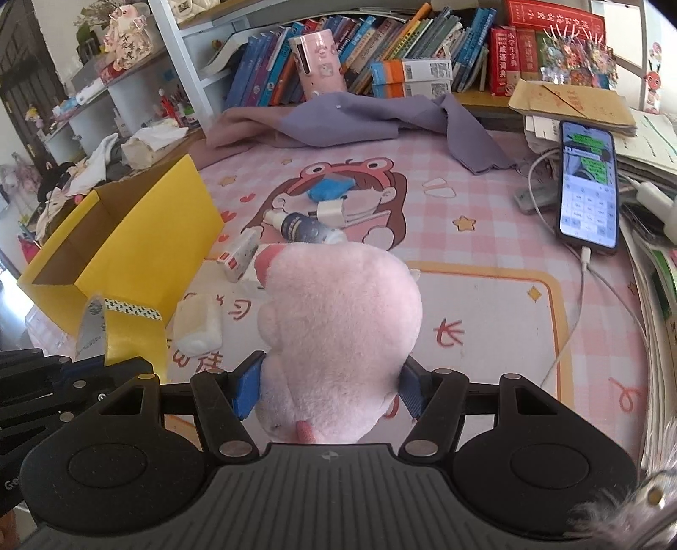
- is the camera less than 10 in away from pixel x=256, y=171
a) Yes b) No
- b
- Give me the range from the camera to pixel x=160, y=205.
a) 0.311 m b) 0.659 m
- a
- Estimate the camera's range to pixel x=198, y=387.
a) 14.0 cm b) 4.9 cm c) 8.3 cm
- c
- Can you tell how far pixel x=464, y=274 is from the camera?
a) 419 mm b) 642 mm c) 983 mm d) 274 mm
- d
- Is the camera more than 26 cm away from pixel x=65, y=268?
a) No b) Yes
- b
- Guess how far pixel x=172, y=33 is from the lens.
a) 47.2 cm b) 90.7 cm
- a
